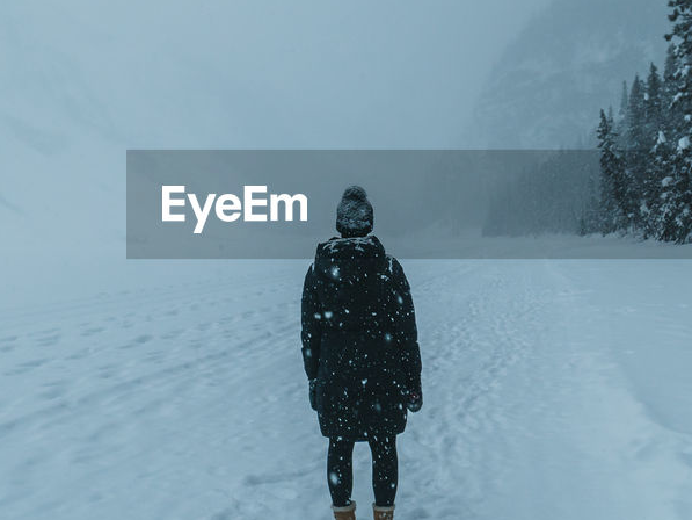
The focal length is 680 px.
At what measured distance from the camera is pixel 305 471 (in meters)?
6.17

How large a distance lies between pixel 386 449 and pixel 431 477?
58.1 inches

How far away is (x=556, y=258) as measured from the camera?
159 feet

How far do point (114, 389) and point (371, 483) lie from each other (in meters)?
4.17

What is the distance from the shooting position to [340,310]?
4749mm

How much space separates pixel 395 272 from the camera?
4862 millimetres

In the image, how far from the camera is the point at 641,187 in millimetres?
58344

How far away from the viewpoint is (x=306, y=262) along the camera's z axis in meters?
41.2

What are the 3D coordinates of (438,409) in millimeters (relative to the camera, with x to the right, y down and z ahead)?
(1108, 1750, 8330)

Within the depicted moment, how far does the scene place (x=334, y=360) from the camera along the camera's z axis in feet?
15.6

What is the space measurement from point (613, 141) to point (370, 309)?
5946 cm

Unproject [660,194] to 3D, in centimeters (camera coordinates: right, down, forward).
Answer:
(2266, -483, 4895)

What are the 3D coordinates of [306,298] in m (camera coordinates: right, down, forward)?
(-0.28, 0.26, 4.92)

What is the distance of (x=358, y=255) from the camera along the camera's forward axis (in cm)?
473

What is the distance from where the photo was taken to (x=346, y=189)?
4.95m
